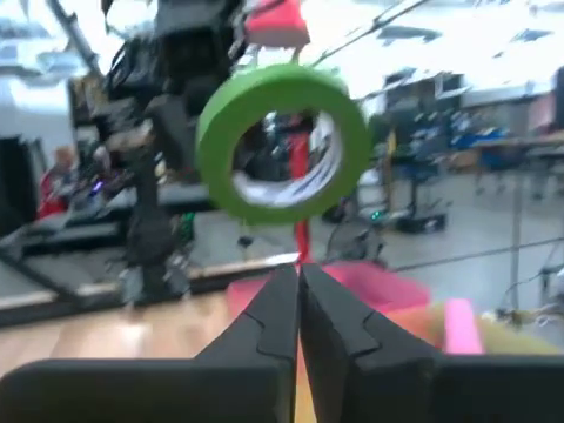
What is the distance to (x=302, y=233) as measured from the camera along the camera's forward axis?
722 mm

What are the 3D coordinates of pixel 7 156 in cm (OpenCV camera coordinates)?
(-319.0, -63.6, 422.9)

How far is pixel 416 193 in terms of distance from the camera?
4640 mm

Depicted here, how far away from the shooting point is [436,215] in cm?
437.1

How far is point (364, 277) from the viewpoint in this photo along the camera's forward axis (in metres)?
0.681

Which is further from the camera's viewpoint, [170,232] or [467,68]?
[467,68]

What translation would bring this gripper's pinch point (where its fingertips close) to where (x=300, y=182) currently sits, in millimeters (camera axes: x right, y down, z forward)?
(8, -41, 179)

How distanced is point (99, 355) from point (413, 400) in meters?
0.600

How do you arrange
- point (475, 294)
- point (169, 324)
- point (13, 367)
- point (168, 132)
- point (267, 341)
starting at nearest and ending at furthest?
point (267, 341) → point (168, 132) → point (13, 367) → point (169, 324) → point (475, 294)

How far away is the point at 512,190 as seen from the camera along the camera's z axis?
528.4 centimetres

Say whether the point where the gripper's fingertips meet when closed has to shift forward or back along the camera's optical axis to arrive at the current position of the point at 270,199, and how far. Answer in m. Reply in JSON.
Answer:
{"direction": "forward", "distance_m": 0.166}

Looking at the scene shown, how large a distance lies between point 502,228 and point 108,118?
475.5 cm

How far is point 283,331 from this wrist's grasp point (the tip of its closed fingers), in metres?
0.044

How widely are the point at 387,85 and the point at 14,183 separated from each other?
4590 millimetres

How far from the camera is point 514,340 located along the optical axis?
40.7cm

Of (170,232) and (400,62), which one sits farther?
(400,62)

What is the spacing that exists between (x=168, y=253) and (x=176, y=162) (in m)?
0.465

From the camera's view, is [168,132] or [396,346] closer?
[396,346]

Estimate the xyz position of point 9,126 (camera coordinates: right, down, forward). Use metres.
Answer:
(-3.140, -0.984, 4.201)

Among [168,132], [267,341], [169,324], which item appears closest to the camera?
[267,341]

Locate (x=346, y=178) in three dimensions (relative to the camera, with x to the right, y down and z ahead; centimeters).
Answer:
(4.5, -2.4, 27.3)

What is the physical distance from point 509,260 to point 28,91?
5244 mm

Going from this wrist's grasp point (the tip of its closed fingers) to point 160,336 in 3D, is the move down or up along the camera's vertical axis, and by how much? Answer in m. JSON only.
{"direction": "down", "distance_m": 0.178}

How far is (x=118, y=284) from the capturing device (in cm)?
79.3

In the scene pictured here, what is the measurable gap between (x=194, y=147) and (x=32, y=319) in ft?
1.916

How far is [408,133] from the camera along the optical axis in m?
4.491

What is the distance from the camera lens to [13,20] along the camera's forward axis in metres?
3.905
